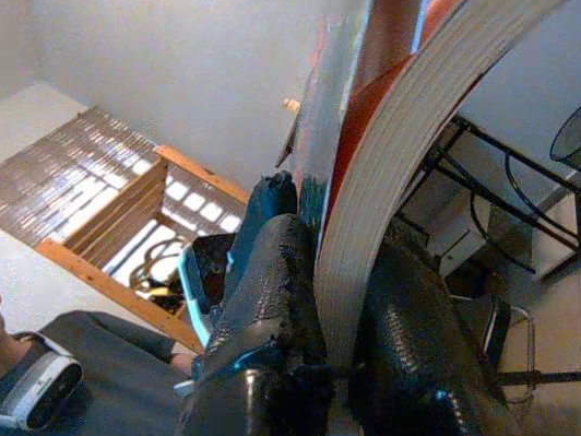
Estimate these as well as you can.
Say which is more distant from the camera: point (184, 279) or the person at (110, 392).
Answer: the person at (110, 392)
Say which is more distant from the camera: point (346, 404) or point (194, 249).
Answer: point (194, 249)
Depth reading at point (211, 341)?
Answer: 0.062 m
distance from camera to point (245, 279)?
Answer: 0.068 m
What distance is point (495, 30) from the camera at?
Answer: 0.056 m
